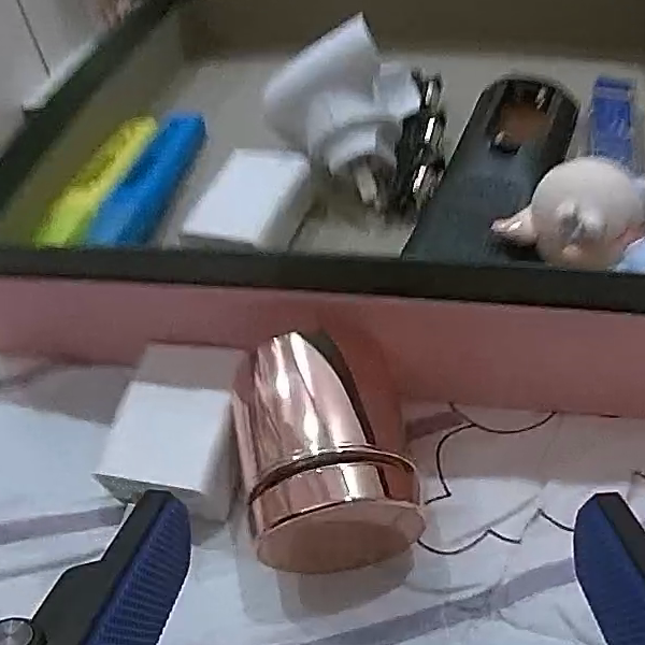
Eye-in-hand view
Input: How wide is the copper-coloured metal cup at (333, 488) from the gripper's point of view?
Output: 41 mm.
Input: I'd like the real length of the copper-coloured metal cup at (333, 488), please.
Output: 64 mm.
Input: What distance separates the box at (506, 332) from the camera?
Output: 174 mm.
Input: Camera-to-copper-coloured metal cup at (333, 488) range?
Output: 150 mm.
